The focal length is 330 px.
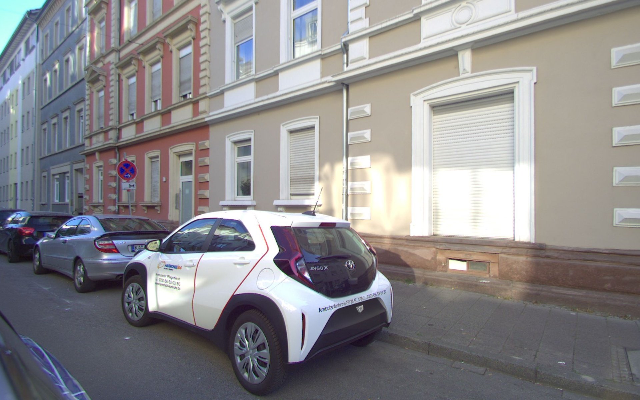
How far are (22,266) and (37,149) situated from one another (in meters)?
21.0

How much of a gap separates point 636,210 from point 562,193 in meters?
0.81

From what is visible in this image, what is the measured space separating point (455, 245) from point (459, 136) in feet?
6.33

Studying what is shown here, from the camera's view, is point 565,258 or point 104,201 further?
point 104,201

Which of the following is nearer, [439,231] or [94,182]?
[439,231]

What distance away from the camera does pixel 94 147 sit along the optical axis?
16.8 metres

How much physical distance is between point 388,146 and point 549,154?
2675mm

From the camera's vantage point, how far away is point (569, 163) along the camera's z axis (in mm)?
4835

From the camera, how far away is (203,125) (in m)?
11.1

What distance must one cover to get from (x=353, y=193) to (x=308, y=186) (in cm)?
165

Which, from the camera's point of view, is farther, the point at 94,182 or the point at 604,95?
the point at 94,182

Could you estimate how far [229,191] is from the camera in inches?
405

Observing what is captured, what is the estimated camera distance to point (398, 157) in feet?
21.5

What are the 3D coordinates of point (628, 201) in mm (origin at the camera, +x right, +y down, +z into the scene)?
(4187, 35, 4440)

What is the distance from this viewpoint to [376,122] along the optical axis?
683 centimetres

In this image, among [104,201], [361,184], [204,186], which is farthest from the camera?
[104,201]

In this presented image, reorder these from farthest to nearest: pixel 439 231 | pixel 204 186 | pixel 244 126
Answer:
1. pixel 204 186
2. pixel 244 126
3. pixel 439 231

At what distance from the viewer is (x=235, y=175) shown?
10.4m

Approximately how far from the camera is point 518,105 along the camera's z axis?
18.0 feet

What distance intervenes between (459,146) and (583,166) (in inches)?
72.5

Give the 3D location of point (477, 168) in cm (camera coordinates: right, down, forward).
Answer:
(287, -53, 589)

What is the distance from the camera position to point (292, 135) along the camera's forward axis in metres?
8.83

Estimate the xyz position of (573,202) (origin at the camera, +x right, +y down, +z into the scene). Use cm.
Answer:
(377, 5, 486)
